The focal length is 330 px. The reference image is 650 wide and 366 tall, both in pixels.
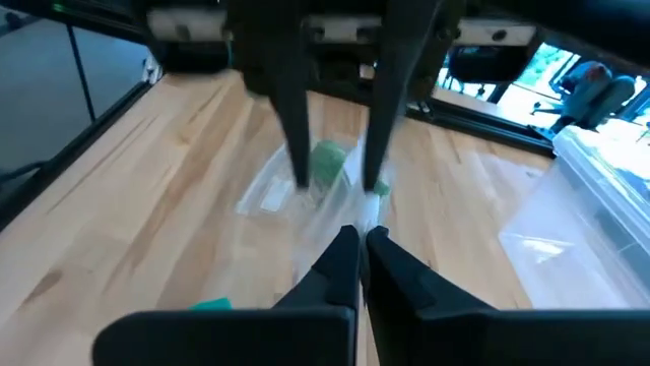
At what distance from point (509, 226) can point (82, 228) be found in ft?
1.558

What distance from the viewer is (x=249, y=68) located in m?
0.144

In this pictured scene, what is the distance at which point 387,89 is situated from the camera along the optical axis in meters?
0.114

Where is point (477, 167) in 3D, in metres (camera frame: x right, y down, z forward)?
(0.245, -0.028, 0.547)

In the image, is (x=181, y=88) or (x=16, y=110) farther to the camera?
(x=16, y=110)

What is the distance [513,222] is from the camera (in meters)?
0.418

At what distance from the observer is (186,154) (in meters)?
0.389

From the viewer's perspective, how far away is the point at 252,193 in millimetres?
371

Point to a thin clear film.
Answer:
[358, 211]

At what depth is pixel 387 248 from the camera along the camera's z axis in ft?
0.286

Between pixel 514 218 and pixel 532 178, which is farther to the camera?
pixel 532 178

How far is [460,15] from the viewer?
13.1cm

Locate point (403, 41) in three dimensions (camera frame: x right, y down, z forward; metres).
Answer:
(0.025, -0.049, 0.113)

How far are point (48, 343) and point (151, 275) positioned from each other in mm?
75

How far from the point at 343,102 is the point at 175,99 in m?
0.273

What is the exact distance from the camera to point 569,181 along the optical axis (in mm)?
340

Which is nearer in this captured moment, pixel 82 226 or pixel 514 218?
pixel 82 226

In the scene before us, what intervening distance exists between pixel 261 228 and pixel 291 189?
6.5 cm
